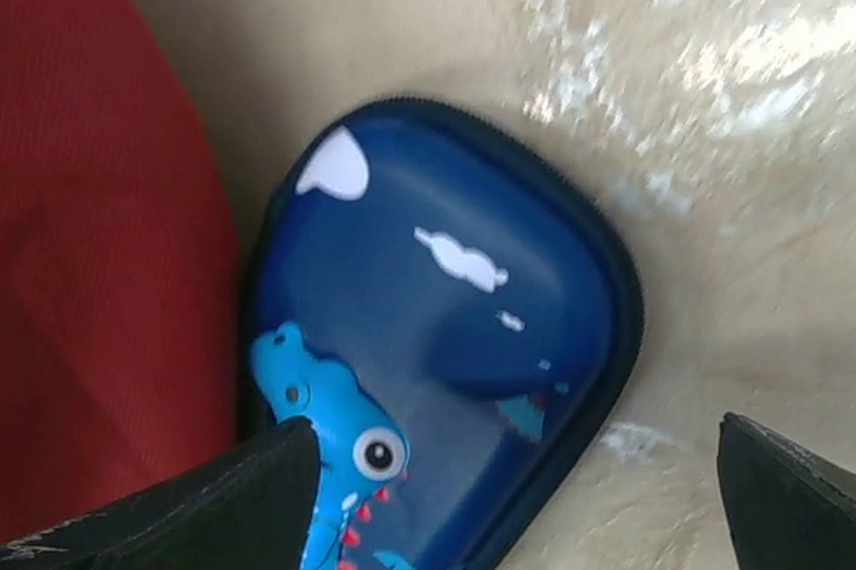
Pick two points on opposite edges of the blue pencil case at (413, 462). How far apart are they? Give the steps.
Actual size ≈ 9.0 cm
Edge pixels: (243, 341), (518, 537)
Size in pixels = √((518 − 243)² + (537 − 341)²) = 338 px
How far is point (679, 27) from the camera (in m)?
0.160
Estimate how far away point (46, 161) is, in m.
0.145
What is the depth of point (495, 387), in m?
0.158
